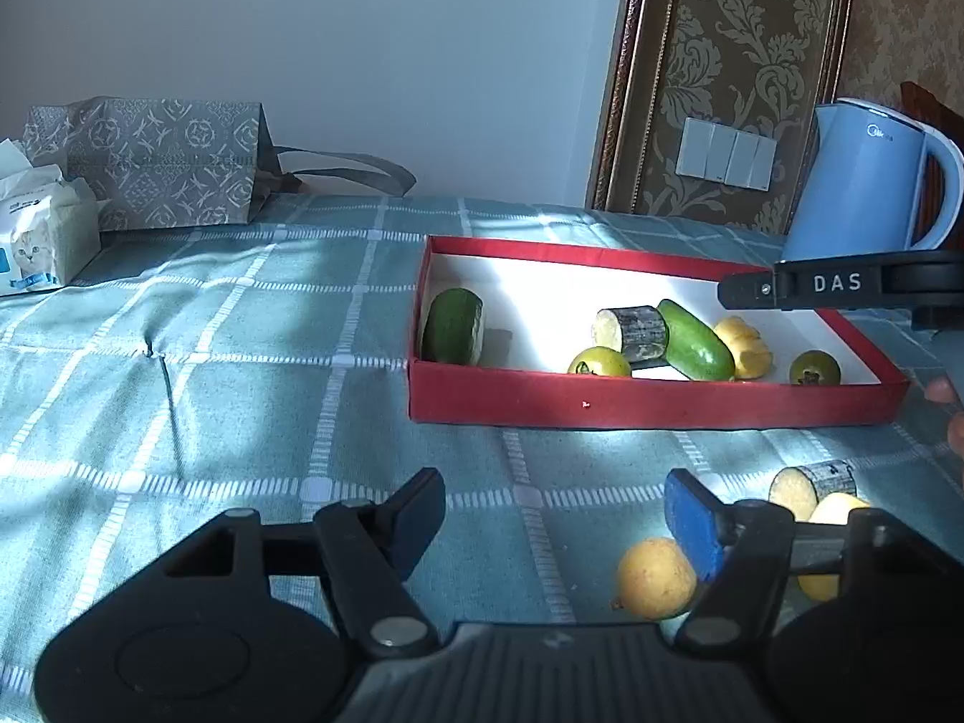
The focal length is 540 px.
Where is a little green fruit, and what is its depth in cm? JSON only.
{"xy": [599, 363], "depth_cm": 26.2}
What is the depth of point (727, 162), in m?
0.76
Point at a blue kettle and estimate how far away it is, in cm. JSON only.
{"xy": [861, 188], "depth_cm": 51.1}
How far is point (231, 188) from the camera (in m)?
0.42
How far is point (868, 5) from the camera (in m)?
0.73
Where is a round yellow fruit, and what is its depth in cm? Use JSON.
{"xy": [656, 578], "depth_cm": 16.5}
